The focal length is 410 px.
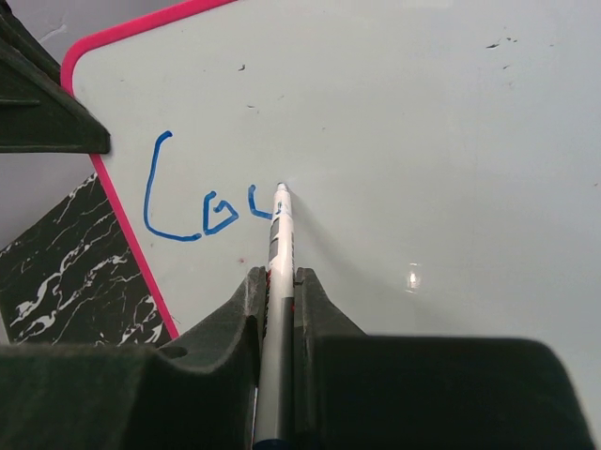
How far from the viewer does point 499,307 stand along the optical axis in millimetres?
194

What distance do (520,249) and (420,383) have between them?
0.564 ft

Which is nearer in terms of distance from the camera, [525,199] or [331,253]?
[525,199]

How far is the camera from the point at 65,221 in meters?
0.526

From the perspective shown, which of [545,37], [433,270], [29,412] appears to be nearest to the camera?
[29,412]

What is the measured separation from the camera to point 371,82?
0.553 ft

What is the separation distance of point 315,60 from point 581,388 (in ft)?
0.678

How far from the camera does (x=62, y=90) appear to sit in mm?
200

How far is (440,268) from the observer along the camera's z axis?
0.634 ft

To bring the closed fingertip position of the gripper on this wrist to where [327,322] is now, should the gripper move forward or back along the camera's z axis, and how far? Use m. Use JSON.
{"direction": "back", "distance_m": 0.058}

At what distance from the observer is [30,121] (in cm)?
19.9

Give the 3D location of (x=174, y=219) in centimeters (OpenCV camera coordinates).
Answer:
(-6.9, -0.3, 22.2)

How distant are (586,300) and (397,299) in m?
0.084

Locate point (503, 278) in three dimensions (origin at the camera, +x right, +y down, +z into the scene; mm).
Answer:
(94, 25, 187)

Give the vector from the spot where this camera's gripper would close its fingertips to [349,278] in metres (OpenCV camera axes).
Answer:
(0.032, 0.009, 0.060)

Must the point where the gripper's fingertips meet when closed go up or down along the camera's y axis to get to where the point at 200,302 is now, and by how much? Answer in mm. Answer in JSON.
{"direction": "down", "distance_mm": 27}

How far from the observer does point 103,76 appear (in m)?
0.197

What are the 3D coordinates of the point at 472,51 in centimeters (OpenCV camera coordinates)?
(6.6, -6.6, 15.4)

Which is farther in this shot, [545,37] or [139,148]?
[139,148]

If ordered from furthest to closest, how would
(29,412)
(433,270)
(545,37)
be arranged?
(433,270) > (545,37) > (29,412)

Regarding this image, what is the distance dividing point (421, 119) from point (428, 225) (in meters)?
0.048

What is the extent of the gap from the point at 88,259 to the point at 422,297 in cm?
41.2

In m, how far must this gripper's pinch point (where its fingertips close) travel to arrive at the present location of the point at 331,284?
0.069

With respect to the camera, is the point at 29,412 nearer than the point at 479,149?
Yes

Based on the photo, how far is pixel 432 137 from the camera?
0.559ft

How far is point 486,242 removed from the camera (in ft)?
0.598
